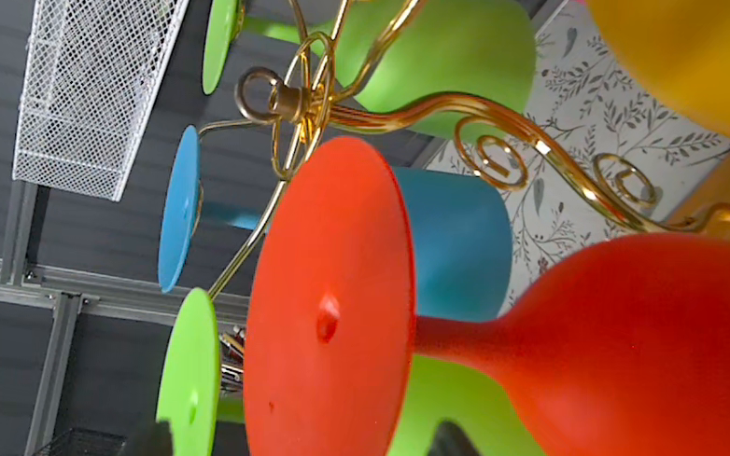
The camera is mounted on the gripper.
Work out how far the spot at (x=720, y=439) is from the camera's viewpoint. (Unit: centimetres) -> roughly 16.6 centimetres
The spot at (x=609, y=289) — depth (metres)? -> roughly 0.173 metres
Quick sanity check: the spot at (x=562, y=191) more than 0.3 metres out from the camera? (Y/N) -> Y
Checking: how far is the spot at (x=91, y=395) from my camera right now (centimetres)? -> roughly 97.0 centimetres
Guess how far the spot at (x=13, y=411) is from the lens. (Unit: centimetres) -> roughly 90.9 centimetres
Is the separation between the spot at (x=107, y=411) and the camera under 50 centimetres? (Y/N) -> N
